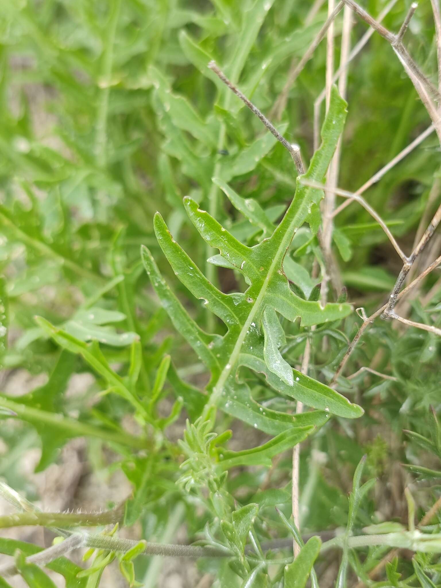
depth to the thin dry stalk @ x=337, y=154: 19.4 centimeters
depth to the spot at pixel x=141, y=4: 25.1 centimeters
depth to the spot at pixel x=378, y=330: 18.1 centimeters
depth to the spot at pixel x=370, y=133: 23.7 centimeters
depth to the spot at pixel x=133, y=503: 18.2 centimeters
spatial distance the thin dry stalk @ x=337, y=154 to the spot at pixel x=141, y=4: 11.3 centimeters
